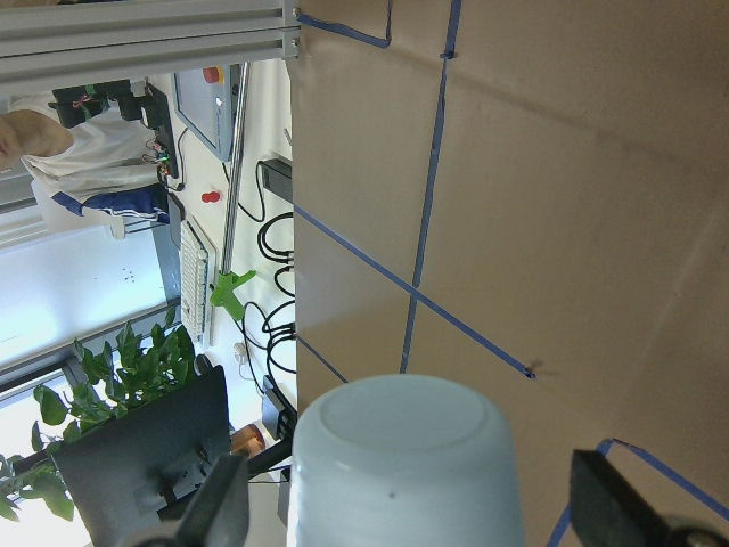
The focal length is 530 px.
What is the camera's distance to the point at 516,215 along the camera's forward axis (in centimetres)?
45.2

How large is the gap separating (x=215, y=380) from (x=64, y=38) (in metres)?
0.72

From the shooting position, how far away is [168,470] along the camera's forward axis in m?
1.06

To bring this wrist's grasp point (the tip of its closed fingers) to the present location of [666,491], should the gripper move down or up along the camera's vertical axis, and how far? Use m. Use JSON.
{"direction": "down", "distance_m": 0.122}

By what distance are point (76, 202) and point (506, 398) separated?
1.35 metres

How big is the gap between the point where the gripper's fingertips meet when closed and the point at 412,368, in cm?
49.9

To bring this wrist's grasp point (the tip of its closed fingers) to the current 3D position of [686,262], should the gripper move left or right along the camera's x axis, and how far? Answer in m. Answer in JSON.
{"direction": "right", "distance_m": 0.205}

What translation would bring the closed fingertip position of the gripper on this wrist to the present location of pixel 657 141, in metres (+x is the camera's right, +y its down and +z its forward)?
(0.178, -0.144, 0.185)

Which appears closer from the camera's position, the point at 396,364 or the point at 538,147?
the point at 538,147

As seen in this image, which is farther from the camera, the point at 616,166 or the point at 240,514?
the point at 616,166

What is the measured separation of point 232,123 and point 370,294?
42.5 cm

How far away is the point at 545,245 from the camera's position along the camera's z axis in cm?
44.0

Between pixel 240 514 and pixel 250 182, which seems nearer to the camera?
pixel 240 514

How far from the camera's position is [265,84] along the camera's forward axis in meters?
0.81

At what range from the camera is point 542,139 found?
16.08 inches

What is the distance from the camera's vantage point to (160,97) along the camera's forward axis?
113.8 centimetres

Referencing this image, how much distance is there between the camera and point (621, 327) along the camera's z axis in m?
0.41

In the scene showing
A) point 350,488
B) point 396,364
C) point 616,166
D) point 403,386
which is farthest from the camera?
point 396,364

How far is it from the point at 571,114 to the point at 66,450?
2.906ft

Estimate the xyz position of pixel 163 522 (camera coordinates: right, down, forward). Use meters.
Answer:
(-0.413, 0.506, 1.074)

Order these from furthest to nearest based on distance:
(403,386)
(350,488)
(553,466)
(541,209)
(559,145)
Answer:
(553,466)
(541,209)
(559,145)
(403,386)
(350,488)

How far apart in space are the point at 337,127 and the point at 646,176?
0.34m

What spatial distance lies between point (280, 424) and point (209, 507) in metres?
1.16

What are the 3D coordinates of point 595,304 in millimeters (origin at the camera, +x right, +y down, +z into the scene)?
(183, 25, 424)

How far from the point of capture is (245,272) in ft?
3.73

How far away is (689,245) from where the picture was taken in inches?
13.87

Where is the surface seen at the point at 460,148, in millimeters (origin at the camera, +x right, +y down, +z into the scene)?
(84, -111, 473)
